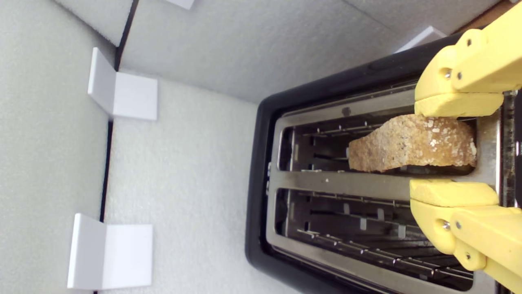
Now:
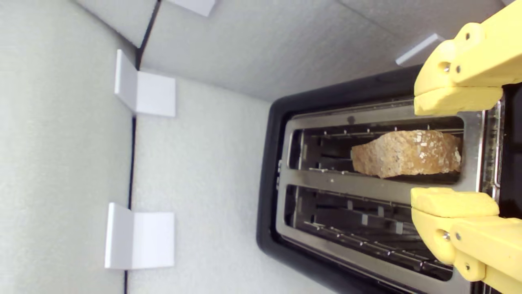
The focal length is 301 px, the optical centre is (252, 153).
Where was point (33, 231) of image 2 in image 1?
out of view
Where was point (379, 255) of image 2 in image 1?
[383, 264]
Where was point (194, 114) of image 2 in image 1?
[177, 116]
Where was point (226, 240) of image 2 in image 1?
[212, 253]
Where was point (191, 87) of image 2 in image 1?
[174, 88]
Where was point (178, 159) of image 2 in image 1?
[158, 165]
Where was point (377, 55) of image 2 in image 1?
[370, 51]
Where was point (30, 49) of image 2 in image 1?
out of view
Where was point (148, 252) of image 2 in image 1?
[121, 268]
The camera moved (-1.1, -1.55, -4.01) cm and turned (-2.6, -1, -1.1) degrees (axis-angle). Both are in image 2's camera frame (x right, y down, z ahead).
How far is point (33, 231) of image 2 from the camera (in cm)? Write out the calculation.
In image 1: out of view, so can't triangulate
Estimated depth ~ 26.6 cm
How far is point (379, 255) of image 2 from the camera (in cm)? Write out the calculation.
In image 1: (383, 264)
Lens distortion: small
With the camera's turn undone = (383, 264) rotated by (2.6, 1, 1.1) degrees = (385, 252)
Parallax in x = 385 - 379 = 6 px, too small to triangulate
Estimated depth ~ 28.9 cm
